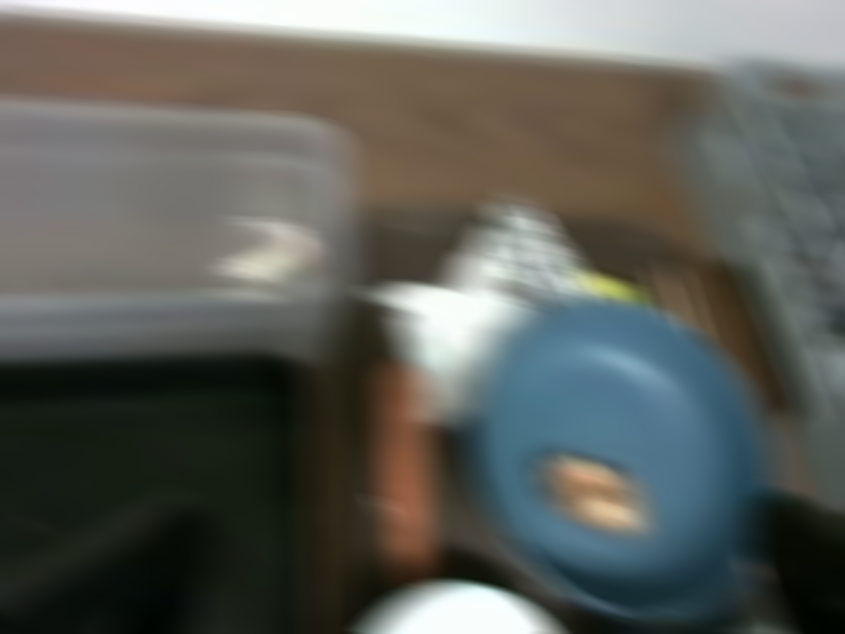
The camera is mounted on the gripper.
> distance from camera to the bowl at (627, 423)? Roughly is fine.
16 inches
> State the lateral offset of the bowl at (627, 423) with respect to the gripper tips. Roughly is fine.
Right by 4 inches
